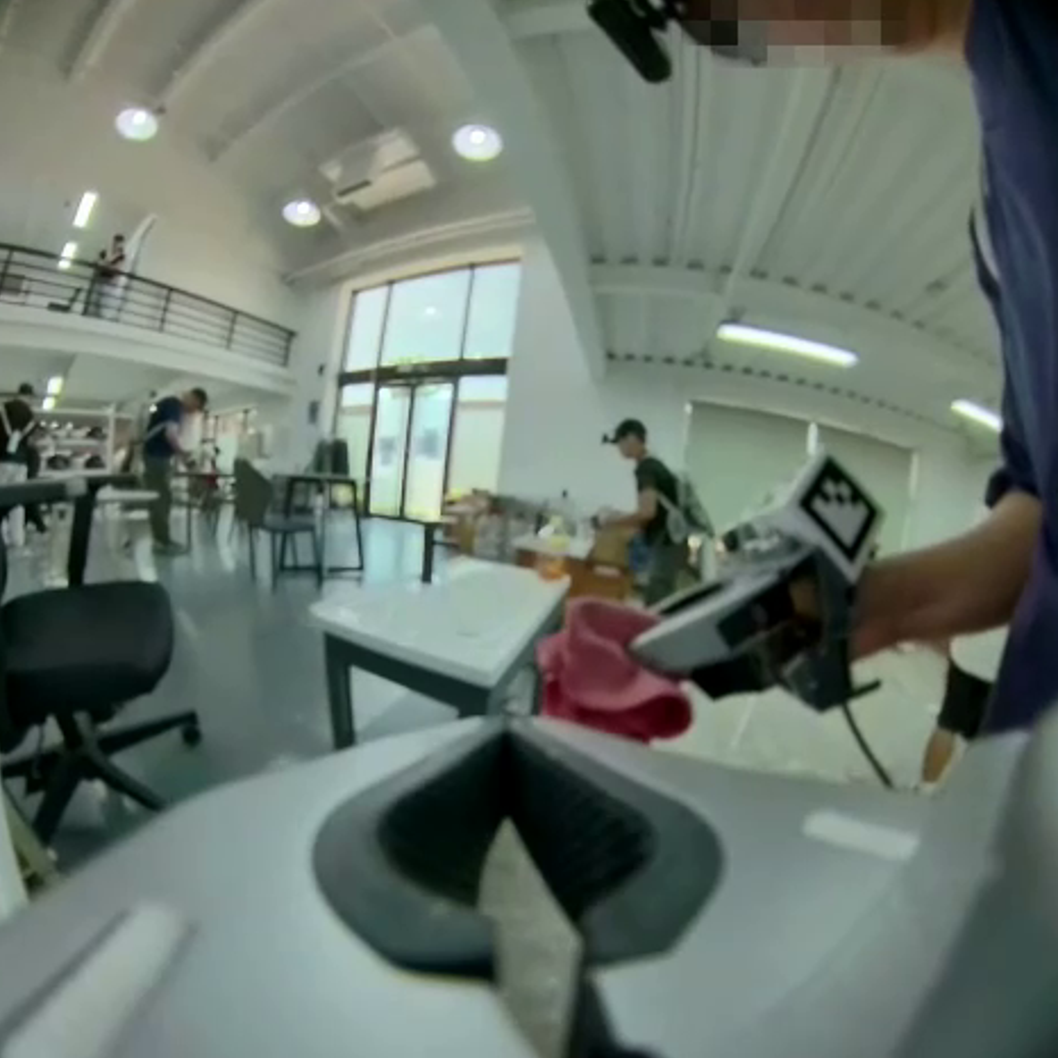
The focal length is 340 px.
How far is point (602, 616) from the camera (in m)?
0.206
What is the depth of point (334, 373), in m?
5.252
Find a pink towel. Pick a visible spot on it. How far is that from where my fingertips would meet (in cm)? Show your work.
Where the fingertips would meet: pixel (524, 710), depth: about 11.0 cm
Pink towel: pixel (595, 686), depth: about 17.7 cm
Ahead = object depth - fingertip depth = 17.7 - 11.0 = 6.7 cm
Right of the fingertips: about 4.4 cm
Down from the fingertips: about 2.0 cm
Straight-line distance = sqrt(ahead^2 + right^2 + down^2) = sqrt(6.7^2 + 4.4^2 + 2.0^2) = 8.3 cm
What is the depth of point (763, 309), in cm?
193.3
